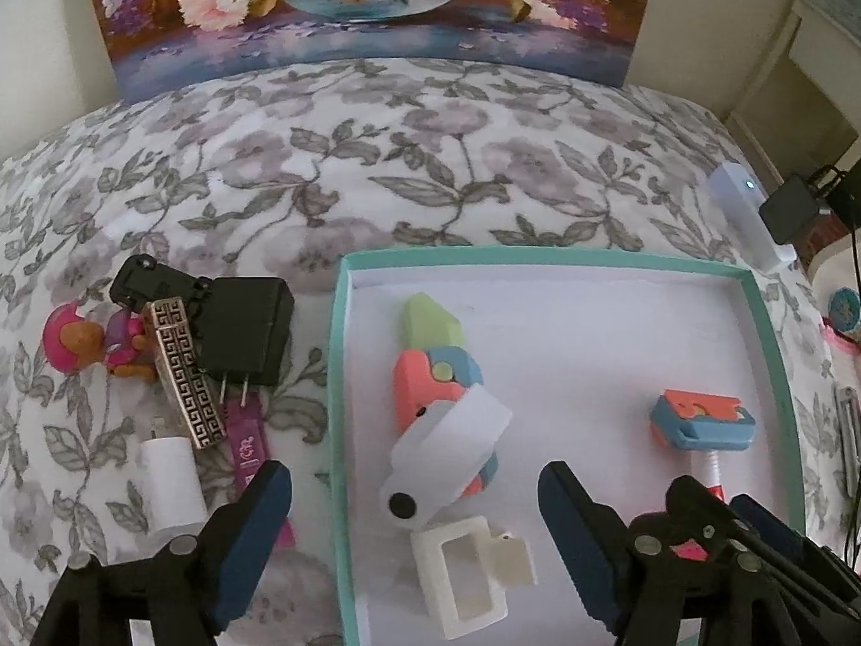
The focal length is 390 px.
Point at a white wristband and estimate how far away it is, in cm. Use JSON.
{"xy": [446, 455], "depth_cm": 11.9}
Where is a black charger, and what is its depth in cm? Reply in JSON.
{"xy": [249, 334], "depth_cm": 17.7}
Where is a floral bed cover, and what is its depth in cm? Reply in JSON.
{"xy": [351, 169], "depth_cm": 24.5}
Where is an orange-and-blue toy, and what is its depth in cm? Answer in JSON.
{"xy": [433, 372], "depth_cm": 17.8}
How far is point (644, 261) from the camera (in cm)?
20.0
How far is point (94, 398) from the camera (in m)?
0.187
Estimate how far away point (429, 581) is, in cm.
13.9
